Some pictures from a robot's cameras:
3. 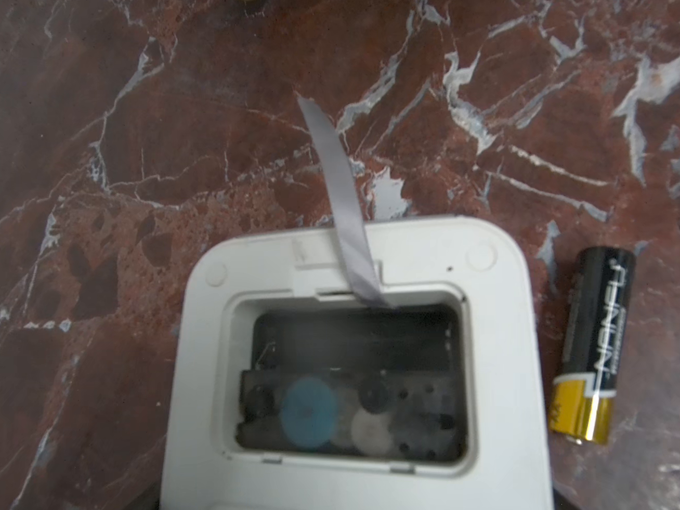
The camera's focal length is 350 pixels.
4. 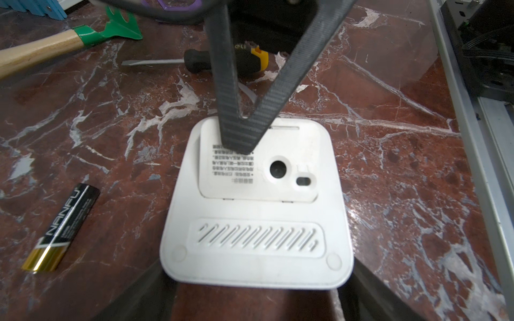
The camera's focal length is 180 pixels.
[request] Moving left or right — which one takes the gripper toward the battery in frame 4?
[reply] Left.
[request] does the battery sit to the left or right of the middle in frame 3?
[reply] Right.
